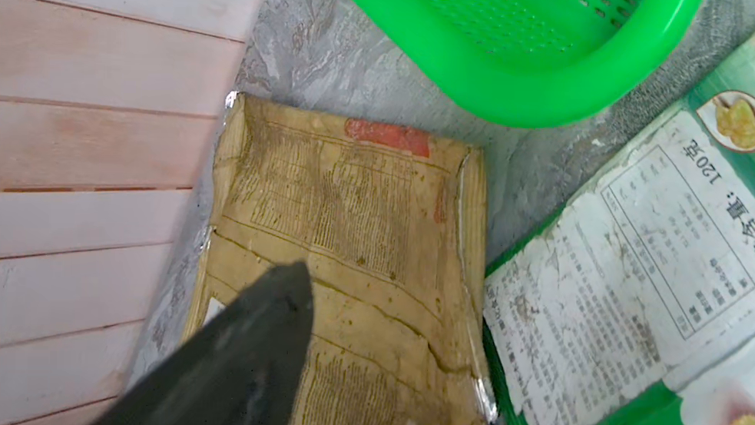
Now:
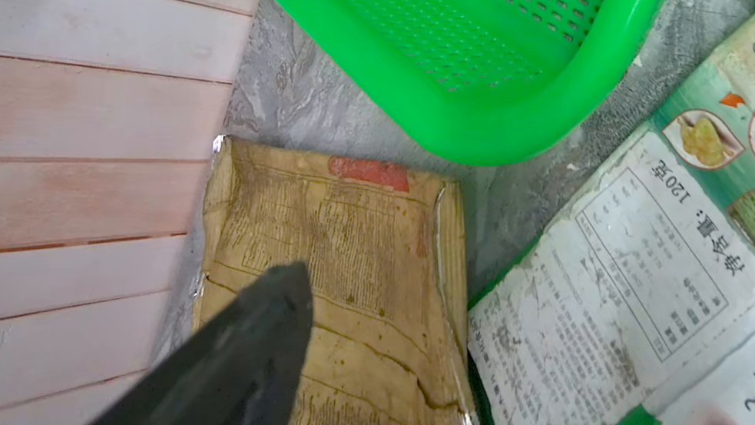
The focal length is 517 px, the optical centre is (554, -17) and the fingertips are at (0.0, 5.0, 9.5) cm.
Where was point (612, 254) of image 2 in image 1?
[638, 230]
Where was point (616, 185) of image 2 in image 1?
[644, 162]
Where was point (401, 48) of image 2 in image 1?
[437, 8]
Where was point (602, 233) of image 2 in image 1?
[628, 209]
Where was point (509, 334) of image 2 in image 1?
[527, 303]
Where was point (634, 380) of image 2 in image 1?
[654, 356]
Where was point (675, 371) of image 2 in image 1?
[698, 349]
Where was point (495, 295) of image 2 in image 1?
[513, 264]
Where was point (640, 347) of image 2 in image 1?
[662, 324]
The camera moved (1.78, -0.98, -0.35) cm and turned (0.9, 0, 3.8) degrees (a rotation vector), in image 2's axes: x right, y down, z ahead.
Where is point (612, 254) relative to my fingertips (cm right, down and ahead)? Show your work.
In image 1: (638, 230)
Lens distortion: small
With the camera's turn undone = (638, 230) rotated by (-0.9, 0, -3.8) degrees = (655, 234)
Shift in x = 655 - 612 = 43 px
Pixels from centre = 655 - 554 = 101 px
Depth = (focal length * move right - pixels from centre * move ahead) / shift = (517 * 1.78 - 101 * (-0.35)) / 43 = (920.26 - (-35.35)) / 43 = 955.61 / 43 = 22.2 cm
Right of the camera: about 2.5 cm
Down from the camera: about 10.9 cm
Offset = (right, down, depth) - fingertips = (2.5, 10.9, 22.2) - (0.0, 5.0, 9.5) = (2.5, 5.9, 12.7) cm
Between the fingers? no
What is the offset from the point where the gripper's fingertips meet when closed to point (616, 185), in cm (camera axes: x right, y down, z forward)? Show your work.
In image 1: (644, 162)
Lens distortion: small
With the camera's turn undone = (644, 162) rotated by (-0.9, 0, -3.8) degrees = (656, 165)
Shift in x = 656 - 616 = 40 px
Pixels from centre = 656 - 554 = 102 px
Depth = (focal length * move right - pixels from centre * move ahead) / shift = (517 * 1.78 - 102 * (-0.35)) / 40 = (920.26 - (-35.7)) / 40 = 955.96 / 40 = 23.9 cm
Right of the camera: about 2.8 cm
Down from the camera: about 8.7 cm
Offset = (right, down, depth) - fingertips = (2.8, 8.7, 23.9) - (0.0, 5.0, 9.5) = (2.8, 3.7, 14.4) cm
Between the fingers? no
